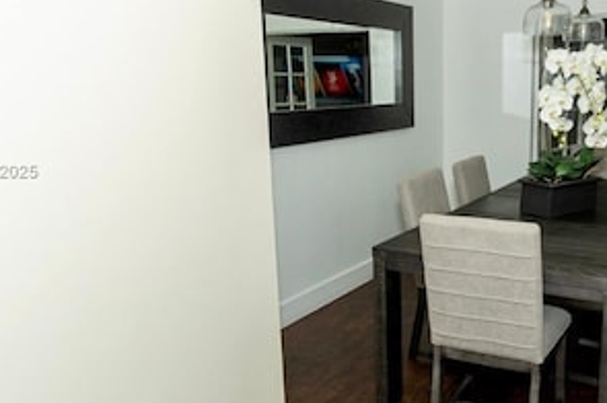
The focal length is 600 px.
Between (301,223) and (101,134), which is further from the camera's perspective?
(301,223)

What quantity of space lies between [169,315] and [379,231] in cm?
260

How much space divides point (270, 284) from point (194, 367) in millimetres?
376

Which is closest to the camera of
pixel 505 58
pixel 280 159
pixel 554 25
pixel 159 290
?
pixel 159 290

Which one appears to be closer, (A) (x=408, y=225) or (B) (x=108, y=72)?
(B) (x=108, y=72)

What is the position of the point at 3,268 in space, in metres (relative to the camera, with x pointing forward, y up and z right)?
(1.49, -0.14, -0.63)

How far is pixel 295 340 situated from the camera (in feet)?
11.2

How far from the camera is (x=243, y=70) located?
1973mm

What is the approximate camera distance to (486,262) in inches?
76.6

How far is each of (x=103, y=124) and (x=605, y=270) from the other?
1.62 meters

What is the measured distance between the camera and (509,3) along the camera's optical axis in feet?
14.5

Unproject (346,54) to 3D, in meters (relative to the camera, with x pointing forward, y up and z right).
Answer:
(3.71, 0.92, 0.29)

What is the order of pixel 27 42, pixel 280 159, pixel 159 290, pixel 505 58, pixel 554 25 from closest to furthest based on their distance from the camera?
pixel 27 42
pixel 159 290
pixel 554 25
pixel 280 159
pixel 505 58

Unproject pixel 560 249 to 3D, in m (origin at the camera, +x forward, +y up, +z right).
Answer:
(2.18, -0.19, 1.00)

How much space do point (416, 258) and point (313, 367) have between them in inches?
41.2

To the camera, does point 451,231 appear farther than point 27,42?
Yes

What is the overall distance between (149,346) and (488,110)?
12.0ft

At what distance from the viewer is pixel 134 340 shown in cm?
177

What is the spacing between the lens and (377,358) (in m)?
2.58

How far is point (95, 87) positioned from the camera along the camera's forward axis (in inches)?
63.0

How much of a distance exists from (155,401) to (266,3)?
2.03 m

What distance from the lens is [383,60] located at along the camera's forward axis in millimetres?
4075

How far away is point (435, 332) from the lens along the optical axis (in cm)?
221
